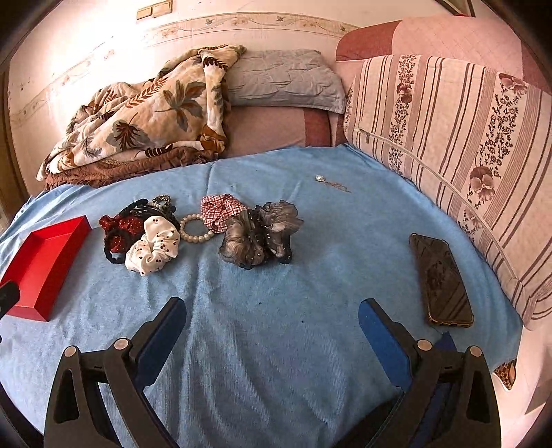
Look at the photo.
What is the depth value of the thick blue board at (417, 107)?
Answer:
No thick blue board in view, so I can't say.
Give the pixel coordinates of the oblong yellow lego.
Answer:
I can't find the oblong yellow lego in this picture.
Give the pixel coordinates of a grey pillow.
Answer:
(283, 82)
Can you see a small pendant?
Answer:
yes
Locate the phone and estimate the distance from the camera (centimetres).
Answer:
(441, 278), 20.7 cm
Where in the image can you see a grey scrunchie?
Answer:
(258, 234)
